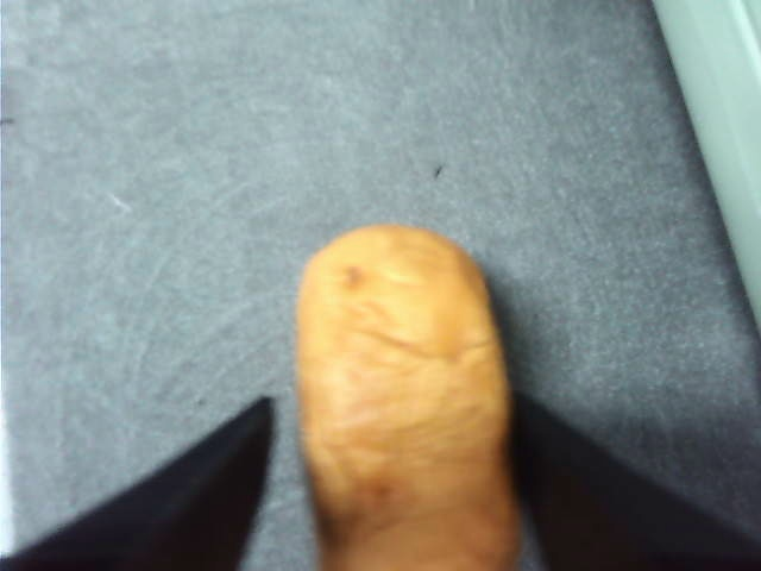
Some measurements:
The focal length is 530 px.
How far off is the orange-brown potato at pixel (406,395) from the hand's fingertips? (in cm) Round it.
2 centimetres
